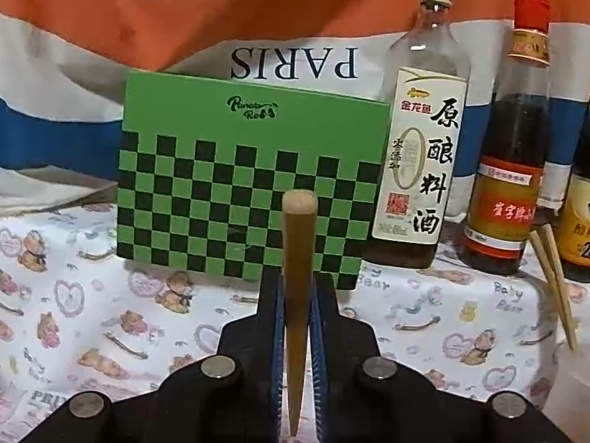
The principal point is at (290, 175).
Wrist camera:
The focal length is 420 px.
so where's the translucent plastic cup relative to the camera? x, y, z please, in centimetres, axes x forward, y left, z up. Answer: (25.5, -25.0, -19.4)
